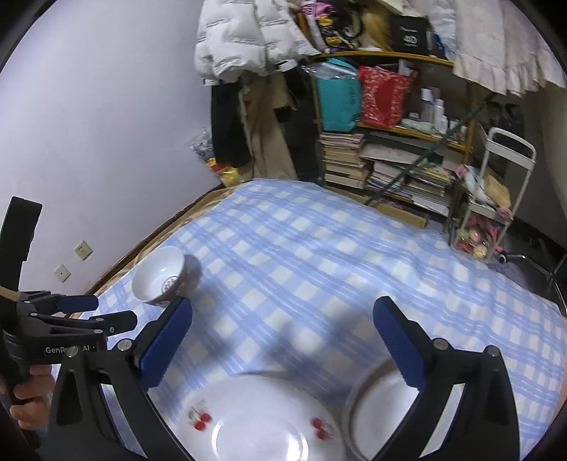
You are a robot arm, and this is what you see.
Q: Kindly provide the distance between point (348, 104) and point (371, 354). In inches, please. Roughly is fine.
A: roughly 34 inches
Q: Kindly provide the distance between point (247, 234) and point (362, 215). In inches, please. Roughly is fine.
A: roughly 9 inches
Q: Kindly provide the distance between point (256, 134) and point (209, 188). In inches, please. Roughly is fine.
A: roughly 19 inches
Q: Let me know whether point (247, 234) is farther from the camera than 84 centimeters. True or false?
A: False
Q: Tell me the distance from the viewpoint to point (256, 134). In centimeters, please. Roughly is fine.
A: Around 101 centimeters.
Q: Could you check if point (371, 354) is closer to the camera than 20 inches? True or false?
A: True
